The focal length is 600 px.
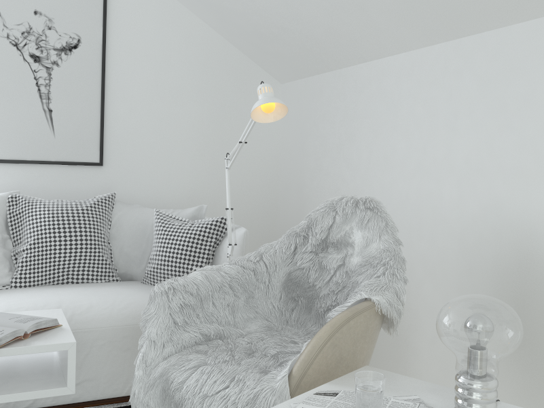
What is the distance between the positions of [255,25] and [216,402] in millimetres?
2331

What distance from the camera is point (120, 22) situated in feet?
11.7

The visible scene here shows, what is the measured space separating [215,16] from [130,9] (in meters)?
0.51

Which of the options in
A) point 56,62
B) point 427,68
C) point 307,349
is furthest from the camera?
point 56,62

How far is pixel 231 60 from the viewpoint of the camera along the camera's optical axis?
3863mm

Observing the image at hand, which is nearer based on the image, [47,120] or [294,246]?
[294,246]

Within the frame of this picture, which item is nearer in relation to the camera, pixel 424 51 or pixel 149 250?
pixel 424 51

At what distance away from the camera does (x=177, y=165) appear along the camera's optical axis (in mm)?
3769

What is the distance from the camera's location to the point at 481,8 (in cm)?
220

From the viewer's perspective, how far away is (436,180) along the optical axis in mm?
2588

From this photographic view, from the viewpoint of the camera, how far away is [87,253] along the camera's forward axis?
299 centimetres

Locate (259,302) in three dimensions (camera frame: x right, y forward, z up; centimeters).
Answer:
(-5, 220, -36)

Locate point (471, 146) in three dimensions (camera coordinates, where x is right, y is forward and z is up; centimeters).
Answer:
(80, 239, 23)

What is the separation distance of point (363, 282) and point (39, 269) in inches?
65.6

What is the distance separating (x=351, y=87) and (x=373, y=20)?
569 mm

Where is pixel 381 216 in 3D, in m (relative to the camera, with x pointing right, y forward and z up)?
(0.40, 2.17, -0.04)

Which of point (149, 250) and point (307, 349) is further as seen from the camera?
point (149, 250)

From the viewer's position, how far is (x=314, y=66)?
11.4 ft

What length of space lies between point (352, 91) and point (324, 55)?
0.85ft

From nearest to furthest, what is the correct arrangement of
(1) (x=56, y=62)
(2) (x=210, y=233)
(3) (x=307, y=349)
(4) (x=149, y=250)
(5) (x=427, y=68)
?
(3) (x=307, y=349), (5) (x=427, y=68), (2) (x=210, y=233), (4) (x=149, y=250), (1) (x=56, y=62)

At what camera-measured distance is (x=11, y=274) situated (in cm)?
289

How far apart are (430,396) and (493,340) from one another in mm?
308

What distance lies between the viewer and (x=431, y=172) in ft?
8.59
